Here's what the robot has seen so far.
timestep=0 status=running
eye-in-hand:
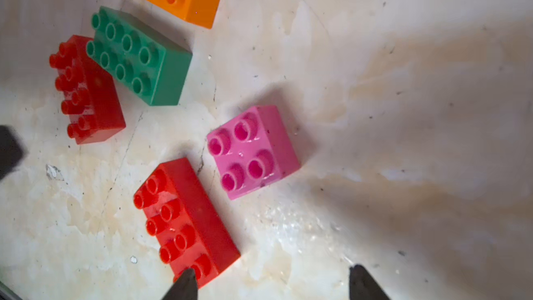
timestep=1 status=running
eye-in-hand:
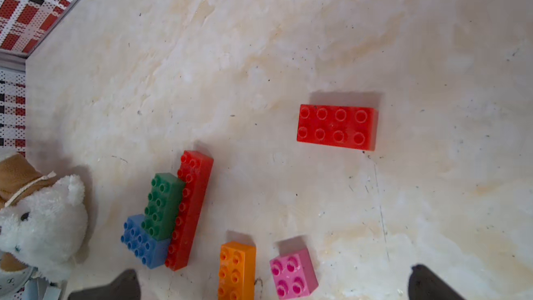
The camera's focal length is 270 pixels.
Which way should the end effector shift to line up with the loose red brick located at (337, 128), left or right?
right
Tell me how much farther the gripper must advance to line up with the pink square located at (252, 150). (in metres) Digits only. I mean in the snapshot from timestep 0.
0.043
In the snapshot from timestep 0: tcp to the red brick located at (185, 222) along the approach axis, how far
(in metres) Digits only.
0.051
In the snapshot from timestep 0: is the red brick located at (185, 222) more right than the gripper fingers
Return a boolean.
false
